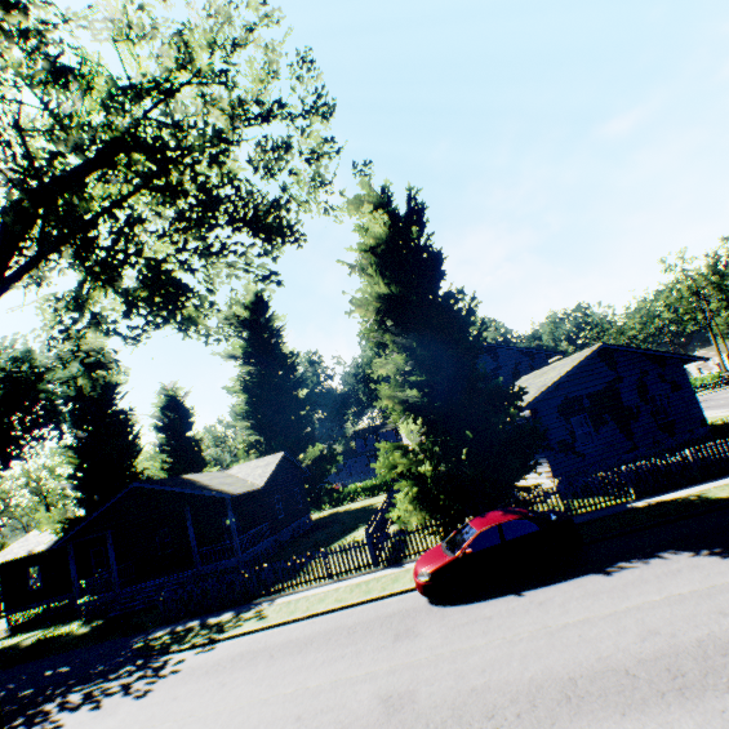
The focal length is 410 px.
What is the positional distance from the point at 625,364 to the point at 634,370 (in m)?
0.61

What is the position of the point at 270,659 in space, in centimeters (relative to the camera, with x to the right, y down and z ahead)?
(-248, 782, 1073)

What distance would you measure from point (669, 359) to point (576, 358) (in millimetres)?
5513

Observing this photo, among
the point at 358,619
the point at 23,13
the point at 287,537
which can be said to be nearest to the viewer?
the point at 23,13

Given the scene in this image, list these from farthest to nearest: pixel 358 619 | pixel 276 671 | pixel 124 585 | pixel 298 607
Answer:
pixel 124 585 → pixel 298 607 → pixel 358 619 → pixel 276 671

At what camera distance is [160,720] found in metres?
9.17

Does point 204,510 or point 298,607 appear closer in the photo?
point 298,607

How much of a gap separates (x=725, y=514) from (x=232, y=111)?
665 inches

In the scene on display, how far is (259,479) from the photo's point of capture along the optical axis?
94.2 ft

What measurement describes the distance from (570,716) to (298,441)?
1482 inches

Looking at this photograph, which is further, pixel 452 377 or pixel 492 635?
pixel 452 377

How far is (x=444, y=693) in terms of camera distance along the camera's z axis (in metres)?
7.17

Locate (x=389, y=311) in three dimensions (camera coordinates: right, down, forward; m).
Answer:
(1.06, -2.23, 17.56)

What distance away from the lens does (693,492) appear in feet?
46.7

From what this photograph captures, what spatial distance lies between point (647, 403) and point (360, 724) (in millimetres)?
21089

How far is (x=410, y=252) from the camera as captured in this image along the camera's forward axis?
716 inches

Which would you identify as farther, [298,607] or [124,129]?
[298,607]

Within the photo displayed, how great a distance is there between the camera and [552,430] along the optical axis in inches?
779

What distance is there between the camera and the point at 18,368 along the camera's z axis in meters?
28.5

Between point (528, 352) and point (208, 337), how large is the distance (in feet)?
96.9

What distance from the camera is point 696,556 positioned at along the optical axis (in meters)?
9.57

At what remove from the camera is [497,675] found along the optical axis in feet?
23.8

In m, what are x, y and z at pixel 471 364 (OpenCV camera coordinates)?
(4.18, 0.01, 15.99)
